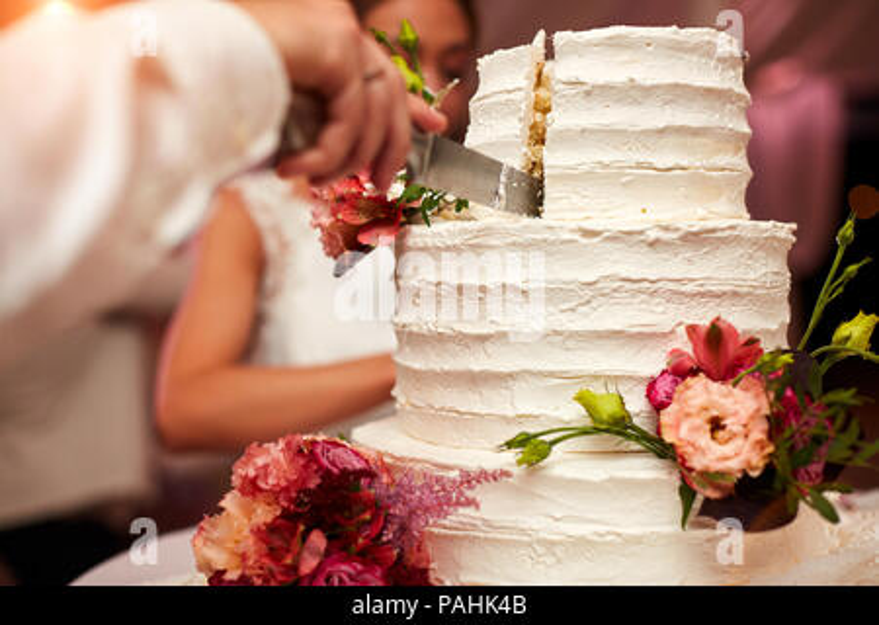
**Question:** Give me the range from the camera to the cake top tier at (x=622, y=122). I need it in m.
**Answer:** 0.780 m from the camera.

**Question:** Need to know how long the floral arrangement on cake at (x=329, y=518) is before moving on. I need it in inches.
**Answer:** Looks like 6.6 in.

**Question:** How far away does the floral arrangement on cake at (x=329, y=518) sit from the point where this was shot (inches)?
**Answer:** 28.9 in or so.

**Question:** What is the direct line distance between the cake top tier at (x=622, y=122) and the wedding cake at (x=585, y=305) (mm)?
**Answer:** Looks like 111 mm.

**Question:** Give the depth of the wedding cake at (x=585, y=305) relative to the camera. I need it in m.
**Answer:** About 0.754 m from the camera.

